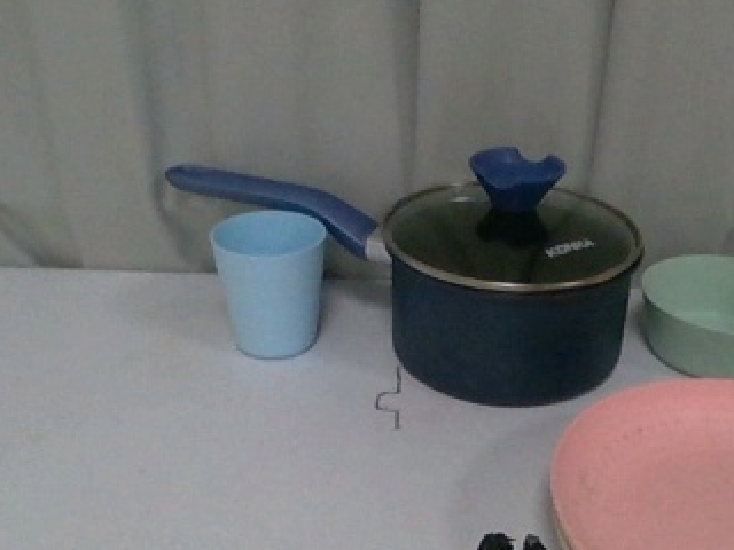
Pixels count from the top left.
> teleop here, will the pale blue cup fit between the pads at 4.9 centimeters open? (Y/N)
N
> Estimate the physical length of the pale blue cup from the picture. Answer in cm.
10.2 centimeters
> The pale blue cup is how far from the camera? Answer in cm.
63.3 centimeters
